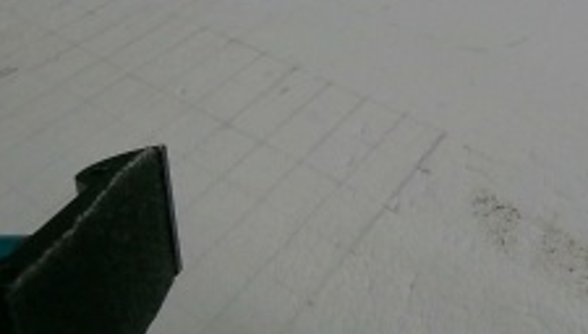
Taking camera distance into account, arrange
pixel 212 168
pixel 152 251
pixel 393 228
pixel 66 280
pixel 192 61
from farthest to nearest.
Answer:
pixel 192 61, pixel 212 168, pixel 393 228, pixel 152 251, pixel 66 280

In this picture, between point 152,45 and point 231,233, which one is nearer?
point 231,233

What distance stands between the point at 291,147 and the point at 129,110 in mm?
73

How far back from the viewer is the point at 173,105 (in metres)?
0.253

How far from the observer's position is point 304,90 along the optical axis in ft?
0.841

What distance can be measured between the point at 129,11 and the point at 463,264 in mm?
219

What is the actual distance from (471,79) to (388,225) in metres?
0.096

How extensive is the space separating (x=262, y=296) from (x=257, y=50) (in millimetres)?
135

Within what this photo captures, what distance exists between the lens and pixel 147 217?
9.1cm

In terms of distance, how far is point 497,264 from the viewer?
18.7cm

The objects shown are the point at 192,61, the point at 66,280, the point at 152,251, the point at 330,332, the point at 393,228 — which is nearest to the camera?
the point at 66,280

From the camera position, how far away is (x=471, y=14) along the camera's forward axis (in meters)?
0.295

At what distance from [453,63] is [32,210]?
0.615ft

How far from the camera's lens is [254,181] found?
22.0cm

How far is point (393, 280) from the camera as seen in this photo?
18.6 cm

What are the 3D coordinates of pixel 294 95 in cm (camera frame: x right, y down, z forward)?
(0.1, -3.2, 25.4)

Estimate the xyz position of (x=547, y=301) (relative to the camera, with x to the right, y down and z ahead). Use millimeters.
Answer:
(82, 44, 176)

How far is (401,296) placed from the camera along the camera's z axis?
0.181m

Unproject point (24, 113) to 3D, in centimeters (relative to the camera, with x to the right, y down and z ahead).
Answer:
(-11.2, -2.3, 25.4)

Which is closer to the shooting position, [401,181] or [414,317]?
[414,317]

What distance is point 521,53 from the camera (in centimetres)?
26.8

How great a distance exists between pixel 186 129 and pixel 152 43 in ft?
0.222

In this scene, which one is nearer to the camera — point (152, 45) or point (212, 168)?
point (212, 168)
